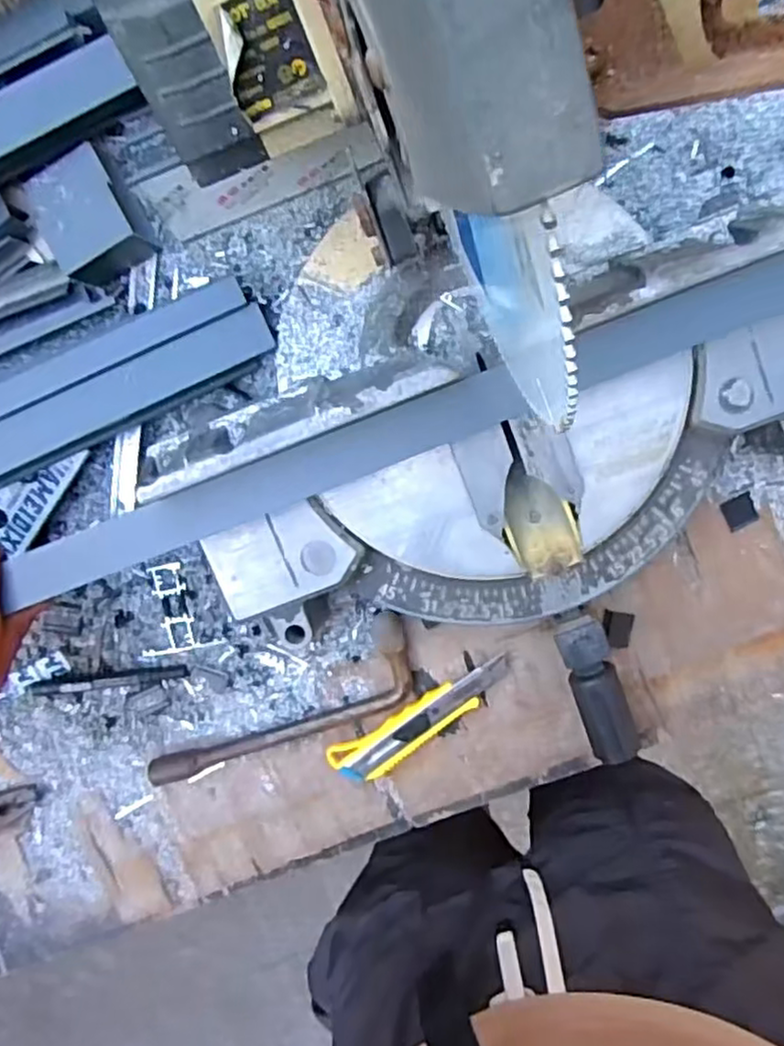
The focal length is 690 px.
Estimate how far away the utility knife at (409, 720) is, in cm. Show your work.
Edge pixels: (333, 769), (509, 667)
True span across the view ≈ 17.4 cm
Span in the image = √((509 - 333)² + (769 - 667)²) = 203 px
Distance = focal length × true span / span in the image = 690 × 17.4 / 203 = 59.1 cm
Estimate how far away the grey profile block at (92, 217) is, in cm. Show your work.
Edge pixels: (48, 165), (114, 271)
True span across the view ≈ 9.2 cm
Span in the image = √((114 - 48)² + (271 - 165)²) = 125 px
Distance = focal length × true span / span in the image = 690 × 9.2 / 125 = 50.8 cm
